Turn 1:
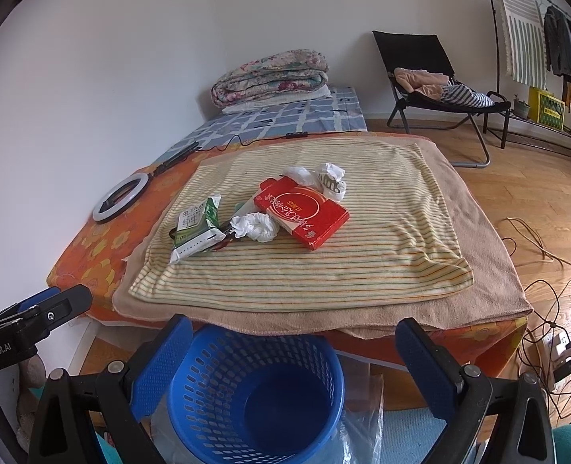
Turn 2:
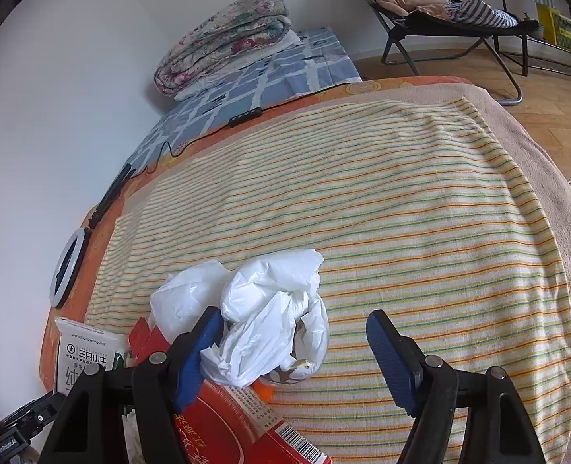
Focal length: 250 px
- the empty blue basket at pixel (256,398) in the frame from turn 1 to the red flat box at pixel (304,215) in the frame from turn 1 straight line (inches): 16.5
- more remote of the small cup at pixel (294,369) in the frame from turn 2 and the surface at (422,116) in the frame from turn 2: surface at (422,116) in the frame from turn 2
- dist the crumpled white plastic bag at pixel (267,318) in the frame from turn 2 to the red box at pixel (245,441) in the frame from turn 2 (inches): 2.8
